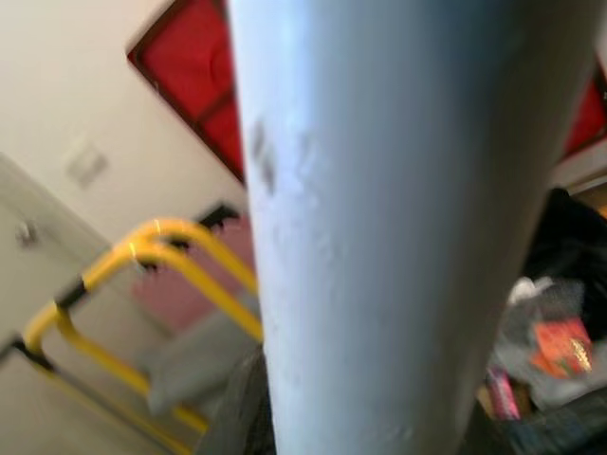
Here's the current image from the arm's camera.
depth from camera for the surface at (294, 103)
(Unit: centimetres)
Approximately 4.5 cm
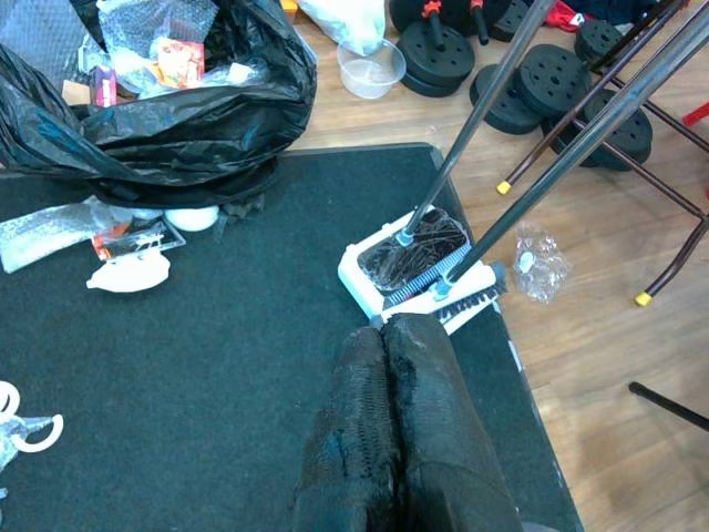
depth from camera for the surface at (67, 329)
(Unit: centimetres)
Approximately 67.7 cm
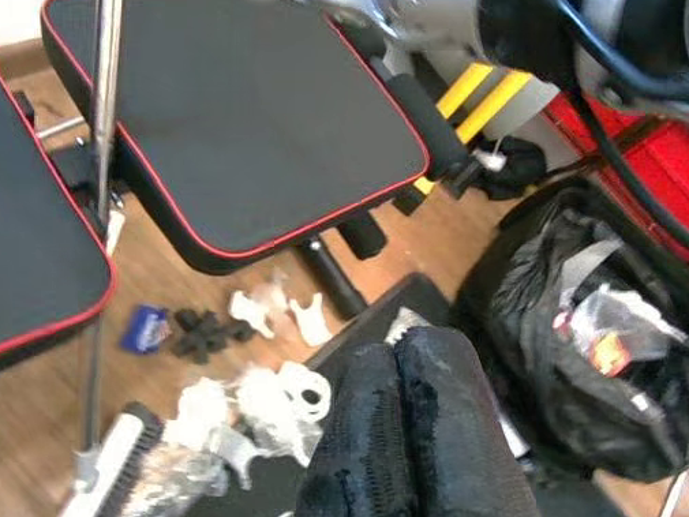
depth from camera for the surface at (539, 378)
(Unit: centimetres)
Approximately 90.6 cm
